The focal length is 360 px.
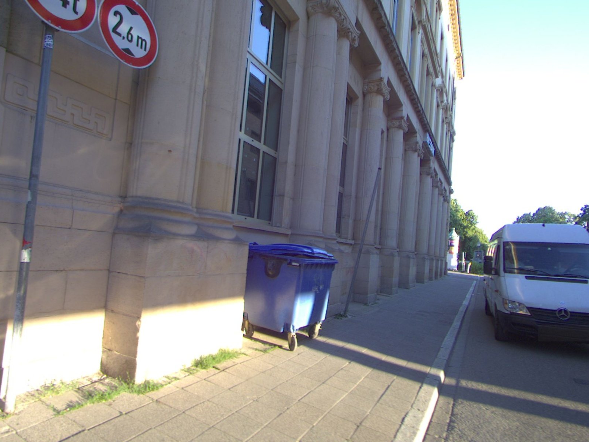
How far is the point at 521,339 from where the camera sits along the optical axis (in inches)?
315

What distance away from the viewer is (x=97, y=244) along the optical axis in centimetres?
329

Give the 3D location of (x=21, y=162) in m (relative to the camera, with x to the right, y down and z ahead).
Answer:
(-2.13, -0.44, 2.78)

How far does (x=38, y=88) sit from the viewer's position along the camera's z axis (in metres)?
2.88

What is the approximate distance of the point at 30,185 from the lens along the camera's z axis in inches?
102

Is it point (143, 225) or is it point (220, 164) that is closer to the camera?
point (143, 225)

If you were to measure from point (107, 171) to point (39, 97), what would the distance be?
0.81 metres

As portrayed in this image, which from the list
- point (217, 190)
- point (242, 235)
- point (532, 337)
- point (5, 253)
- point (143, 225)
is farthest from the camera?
point (532, 337)

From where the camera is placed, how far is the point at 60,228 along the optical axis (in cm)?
297

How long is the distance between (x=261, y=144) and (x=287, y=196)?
4.31 ft

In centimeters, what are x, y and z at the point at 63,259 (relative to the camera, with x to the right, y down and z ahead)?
(-196, 31, 301)

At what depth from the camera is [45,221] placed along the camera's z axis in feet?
9.41

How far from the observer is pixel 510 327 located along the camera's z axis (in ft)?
22.5

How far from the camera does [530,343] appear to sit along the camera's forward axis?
24.9ft

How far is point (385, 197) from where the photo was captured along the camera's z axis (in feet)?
42.3

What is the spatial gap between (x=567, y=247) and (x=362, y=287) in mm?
4501

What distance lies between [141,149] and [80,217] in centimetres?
84

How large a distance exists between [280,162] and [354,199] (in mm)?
3905

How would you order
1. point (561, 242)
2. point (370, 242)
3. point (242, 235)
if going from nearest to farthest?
1. point (242, 235)
2. point (561, 242)
3. point (370, 242)

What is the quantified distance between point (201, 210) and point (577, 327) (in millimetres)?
6547

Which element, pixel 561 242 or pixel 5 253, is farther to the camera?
pixel 561 242

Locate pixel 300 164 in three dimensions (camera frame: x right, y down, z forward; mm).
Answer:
(115, -1015, 6871)

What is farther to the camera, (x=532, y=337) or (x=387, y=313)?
(x=387, y=313)
